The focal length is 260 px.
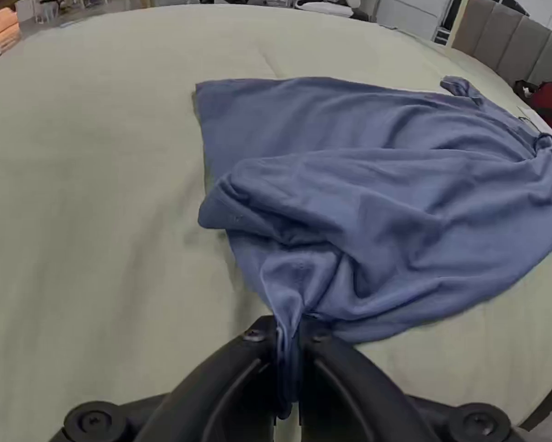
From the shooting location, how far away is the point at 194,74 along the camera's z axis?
0.28 metres

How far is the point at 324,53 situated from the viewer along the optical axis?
0.40 m

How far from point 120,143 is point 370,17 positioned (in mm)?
3774

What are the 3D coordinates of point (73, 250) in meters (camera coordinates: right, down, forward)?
(-0.125, 0.020, 0.129)

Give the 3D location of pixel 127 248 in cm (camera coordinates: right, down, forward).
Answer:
(-8.7, 1.7, 13.8)

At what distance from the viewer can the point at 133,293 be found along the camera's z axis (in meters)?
0.12

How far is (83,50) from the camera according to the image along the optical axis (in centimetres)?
35.8

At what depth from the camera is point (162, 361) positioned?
0.354 ft

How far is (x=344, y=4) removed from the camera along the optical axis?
1.91 meters

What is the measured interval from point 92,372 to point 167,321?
50 mm

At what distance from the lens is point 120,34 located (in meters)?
0.42

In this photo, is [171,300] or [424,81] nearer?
[171,300]

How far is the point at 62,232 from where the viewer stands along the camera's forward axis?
13.4cm

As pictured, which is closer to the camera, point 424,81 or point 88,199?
point 88,199

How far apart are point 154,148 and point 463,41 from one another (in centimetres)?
147.0

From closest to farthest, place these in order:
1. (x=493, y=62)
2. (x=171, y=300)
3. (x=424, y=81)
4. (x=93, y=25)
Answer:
(x=171, y=300) → (x=424, y=81) → (x=93, y=25) → (x=493, y=62)

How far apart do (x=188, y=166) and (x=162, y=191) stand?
0.098ft

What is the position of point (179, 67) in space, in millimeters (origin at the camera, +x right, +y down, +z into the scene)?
(-132, -202, 293)

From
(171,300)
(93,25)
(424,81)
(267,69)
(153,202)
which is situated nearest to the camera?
(171,300)

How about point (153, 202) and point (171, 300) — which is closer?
point (171, 300)

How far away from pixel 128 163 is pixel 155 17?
0.68 m

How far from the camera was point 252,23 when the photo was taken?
49.5 centimetres
